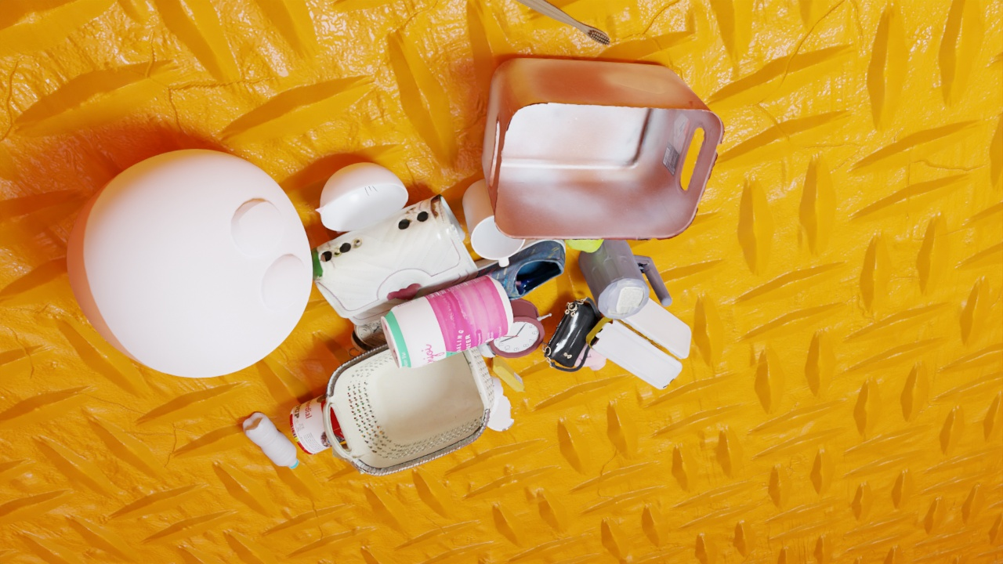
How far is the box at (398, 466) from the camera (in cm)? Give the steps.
Endpoints: (329, 441), (441, 457)
Real size ≈ 18.9 cm
Size in pixels = sqrt((441 - 329)^2 + (457 - 441)^2) = 113 px
Focal length ≈ 720 px
Depth = focal length * real size / size in pixels = 720 * 18.9 / 113 = 120.4 cm
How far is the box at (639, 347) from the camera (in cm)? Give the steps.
Endpoints: (599, 322), (681, 370)
Real size ≈ 15.7 cm
Size in pixels = sqrt((681 - 599)^2 + (370 - 322)^2) = 95 px
Depth = focal length * real size / size in pixels = 720 * 15.7 / 95 = 119.0 cm
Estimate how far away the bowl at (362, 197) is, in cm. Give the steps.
Endpoints: (320, 198), (408, 198)
Real size ≈ 11.4 cm
Size in pixels = 408 - 320 = 88 px
Depth = focal length * real size / size in pixels = 720 * 11.4 / 88 = 93.3 cm
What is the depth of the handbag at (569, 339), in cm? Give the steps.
Endpoints: (584, 298), (561, 371)
Real size ≈ 12.2 cm
Size in pixels = sqrt((584 - 561)^2 + (371 - 298)^2) = 77 px
Depth = focal length * real size / size in pixels = 720 * 12.2 / 77 = 114.1 cm
